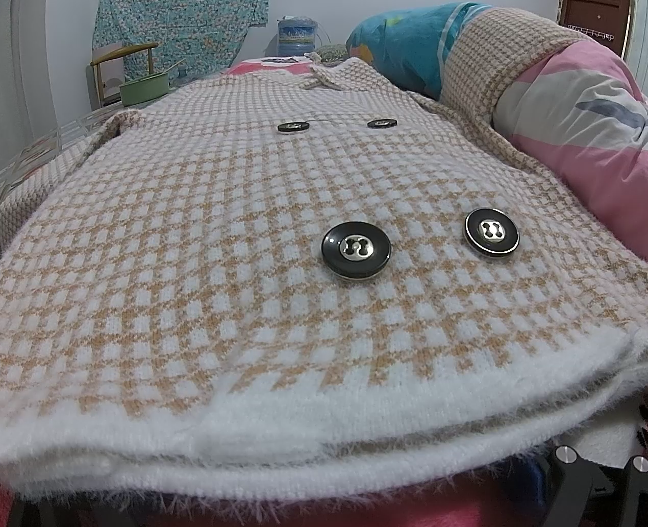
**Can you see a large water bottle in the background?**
Yes

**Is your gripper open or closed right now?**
Can't tell from this view

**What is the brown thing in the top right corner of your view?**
It looks like a brown door.

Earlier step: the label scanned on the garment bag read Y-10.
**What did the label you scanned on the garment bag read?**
The label on the garment bag read Y-10.

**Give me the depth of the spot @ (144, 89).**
599 millimetres

